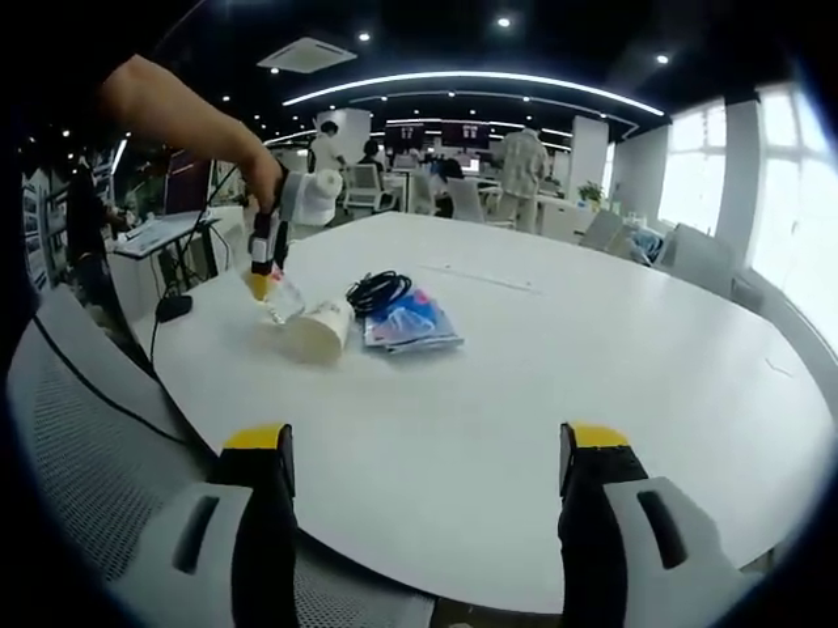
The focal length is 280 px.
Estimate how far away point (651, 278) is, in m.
0.774
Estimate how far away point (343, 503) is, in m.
0.185
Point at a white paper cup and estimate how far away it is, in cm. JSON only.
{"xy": [318, 332], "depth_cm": 32.4}
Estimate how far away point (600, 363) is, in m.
0.363
